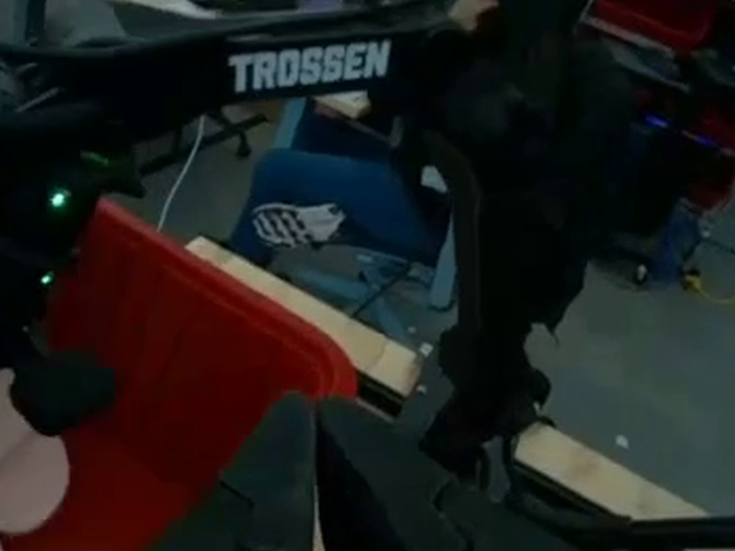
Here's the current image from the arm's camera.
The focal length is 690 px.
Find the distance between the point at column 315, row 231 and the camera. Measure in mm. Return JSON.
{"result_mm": 2049}
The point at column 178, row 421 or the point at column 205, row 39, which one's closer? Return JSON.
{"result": "point at column 205, row 39"}
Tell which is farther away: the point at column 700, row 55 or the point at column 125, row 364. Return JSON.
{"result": "point at column 700, row 55"}
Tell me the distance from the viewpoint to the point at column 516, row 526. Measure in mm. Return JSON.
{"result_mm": 67}
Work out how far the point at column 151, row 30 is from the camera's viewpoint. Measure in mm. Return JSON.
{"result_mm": 327}
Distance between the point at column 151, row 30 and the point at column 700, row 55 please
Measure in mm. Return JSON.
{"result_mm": 3927}
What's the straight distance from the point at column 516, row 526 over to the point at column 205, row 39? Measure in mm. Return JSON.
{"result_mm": 321}
